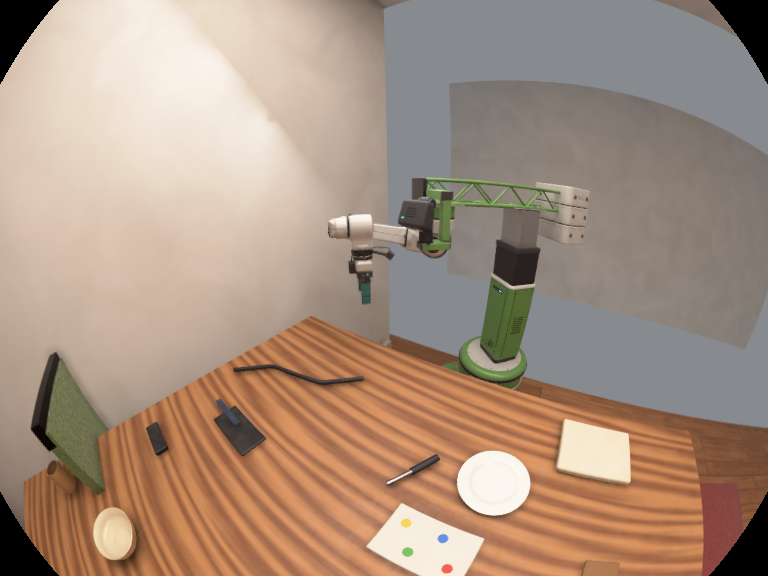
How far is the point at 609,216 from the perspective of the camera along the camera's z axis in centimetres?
228.2

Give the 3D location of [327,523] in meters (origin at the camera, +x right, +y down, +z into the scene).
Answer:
(-0.118, 0.490, 0.380)

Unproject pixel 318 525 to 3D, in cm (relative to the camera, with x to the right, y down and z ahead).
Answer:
(-13.6, 49.4, 37.3)

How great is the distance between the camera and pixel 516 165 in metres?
2.78

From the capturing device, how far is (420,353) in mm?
2149

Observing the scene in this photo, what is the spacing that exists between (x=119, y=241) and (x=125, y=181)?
0.21 meters

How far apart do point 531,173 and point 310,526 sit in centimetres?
363.9

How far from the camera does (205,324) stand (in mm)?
917

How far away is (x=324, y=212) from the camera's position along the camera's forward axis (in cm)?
136.0

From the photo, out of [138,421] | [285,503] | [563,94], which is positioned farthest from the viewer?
[563,94]

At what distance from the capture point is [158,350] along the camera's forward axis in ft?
2.43

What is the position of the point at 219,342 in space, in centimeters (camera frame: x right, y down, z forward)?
(-72.9, 24.1, 98.6)

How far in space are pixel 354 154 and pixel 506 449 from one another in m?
1.59

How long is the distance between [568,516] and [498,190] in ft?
11.29

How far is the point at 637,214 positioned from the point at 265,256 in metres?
3.82

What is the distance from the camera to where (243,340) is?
109.4 centimetres

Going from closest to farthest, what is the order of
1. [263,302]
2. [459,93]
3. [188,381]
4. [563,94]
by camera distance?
[188,381]
[263,302]
[563,94]
[459,93]

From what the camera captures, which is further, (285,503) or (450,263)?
(450,263)

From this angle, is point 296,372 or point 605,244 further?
point 605,244

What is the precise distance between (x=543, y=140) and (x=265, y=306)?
3424 mm

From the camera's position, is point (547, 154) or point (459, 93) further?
point (459, 93)

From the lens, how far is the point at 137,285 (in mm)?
643

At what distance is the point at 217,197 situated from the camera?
33.50 inches
